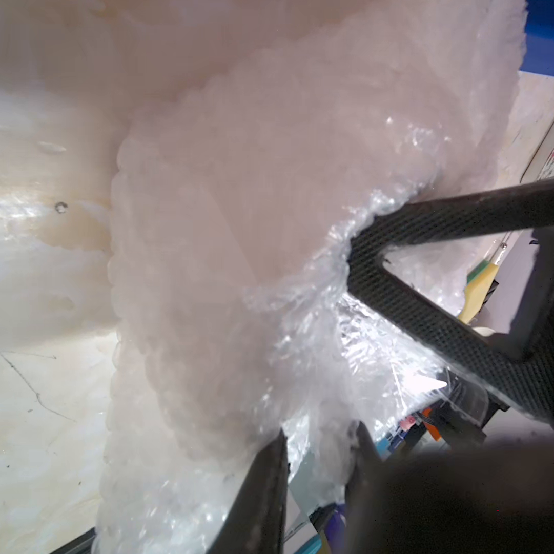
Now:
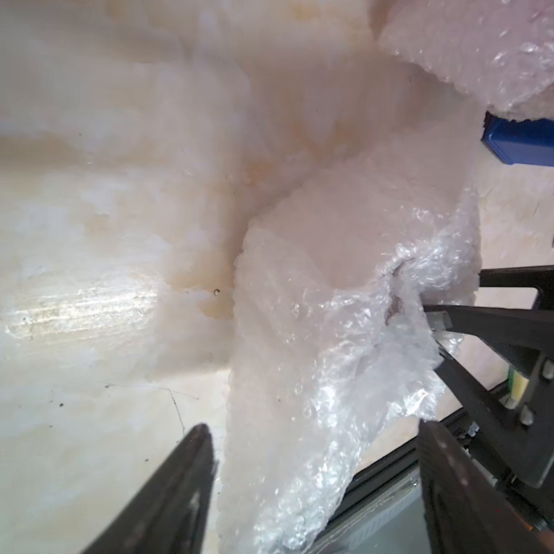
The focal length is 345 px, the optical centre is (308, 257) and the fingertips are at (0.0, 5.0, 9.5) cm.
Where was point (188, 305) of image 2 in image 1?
[2, 226]
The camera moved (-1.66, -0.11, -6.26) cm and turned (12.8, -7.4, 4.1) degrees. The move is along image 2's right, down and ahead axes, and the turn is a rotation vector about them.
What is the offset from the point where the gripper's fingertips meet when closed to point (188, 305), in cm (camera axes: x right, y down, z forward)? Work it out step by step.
Same point in image 1: (2, 226)
Lens distortion: small
With the camera's turn undone = (2, 226) rotated by (-12.8, 7.4, -4.1) degrees = (72, 321)
Disparity in x = 72 − 188 = -116 px
Pixels from centre = 72 − 308 = -236 px
Depth = (focal length × move right − pixels from centre × move ahead) ÷ disparity = (345 × (-1.66) − (-236) × (-6.26)) ÷ (-116) = (-572.7 − 1477.36) ÷ (-116) = -2050.06 ÷ (-116) = 17.7 cm
Right of the camera ≈ -6.2 cm
Down from the camera ≈ 2.3 cm
From the fingertips = (right, down, depth) − fingertips = (-6.2, 2.3, 17.7) − (0.0, 5.0, 9.5) = (-6.2, -2.7, 8.2) cm
Between the fingers? no
